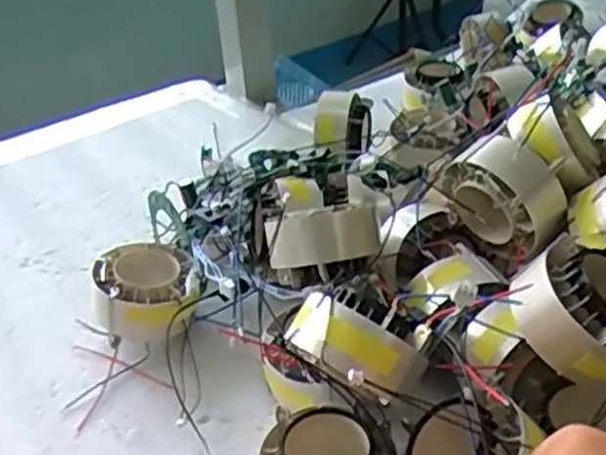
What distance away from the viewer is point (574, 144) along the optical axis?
16.04 inches

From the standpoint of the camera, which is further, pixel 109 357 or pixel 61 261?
pixel 61 261

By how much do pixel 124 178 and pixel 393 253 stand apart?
295 millimetres

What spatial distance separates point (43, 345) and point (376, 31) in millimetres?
2418

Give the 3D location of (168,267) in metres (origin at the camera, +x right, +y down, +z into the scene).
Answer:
(-0.083, 0.025, 0.454)

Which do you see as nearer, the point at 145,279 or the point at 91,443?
the point at 91,443

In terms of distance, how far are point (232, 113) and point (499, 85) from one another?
31.4cm

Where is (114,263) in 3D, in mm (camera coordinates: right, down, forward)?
(-116, 22, 453)

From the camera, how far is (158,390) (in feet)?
1.43

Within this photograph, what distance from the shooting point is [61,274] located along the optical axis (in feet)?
1.73

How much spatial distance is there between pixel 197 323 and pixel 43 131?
1.165 ft

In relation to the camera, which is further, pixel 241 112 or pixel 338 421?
pixel 241 112

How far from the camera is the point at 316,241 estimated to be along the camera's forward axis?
1.318 ft

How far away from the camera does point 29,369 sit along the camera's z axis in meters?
0.45

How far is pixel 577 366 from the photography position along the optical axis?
1.114ft

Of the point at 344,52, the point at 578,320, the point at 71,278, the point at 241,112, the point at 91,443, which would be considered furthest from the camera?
the point at 344,52

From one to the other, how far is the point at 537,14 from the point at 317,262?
517mm

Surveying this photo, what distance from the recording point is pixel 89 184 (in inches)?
24.84

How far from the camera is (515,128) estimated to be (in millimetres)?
426

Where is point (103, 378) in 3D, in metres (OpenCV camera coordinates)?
(-0.120, 0.091, 0.442)

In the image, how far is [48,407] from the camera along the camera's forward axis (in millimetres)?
422

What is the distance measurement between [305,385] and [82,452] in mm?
125

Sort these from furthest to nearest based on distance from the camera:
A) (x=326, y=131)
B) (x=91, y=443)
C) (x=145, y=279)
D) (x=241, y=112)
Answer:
1. (x=241, y=112)
2. (x=326, y=131)
3. (x=145, y=279)
4. (x=91, y=443)
